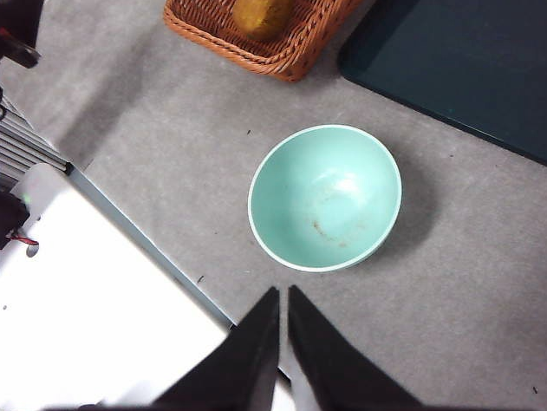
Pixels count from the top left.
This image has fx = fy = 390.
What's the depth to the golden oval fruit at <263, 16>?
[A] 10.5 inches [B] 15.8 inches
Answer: B
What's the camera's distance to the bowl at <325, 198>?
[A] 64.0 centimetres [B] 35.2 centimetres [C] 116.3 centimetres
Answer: B
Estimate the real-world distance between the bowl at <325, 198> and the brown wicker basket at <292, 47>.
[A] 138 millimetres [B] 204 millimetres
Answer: A
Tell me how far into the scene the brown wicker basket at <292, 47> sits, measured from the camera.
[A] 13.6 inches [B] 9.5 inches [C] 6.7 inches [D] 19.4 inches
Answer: A
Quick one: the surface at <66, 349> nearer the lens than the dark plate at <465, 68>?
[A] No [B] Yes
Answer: A
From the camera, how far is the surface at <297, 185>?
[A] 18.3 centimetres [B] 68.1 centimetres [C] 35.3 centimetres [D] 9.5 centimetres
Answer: C
